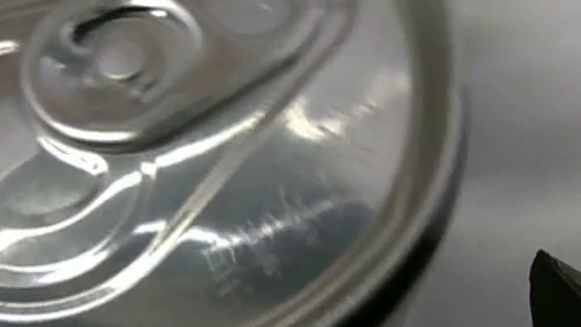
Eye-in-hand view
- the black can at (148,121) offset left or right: left 2 cm
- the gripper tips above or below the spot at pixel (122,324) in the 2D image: above
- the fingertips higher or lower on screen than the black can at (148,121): lower
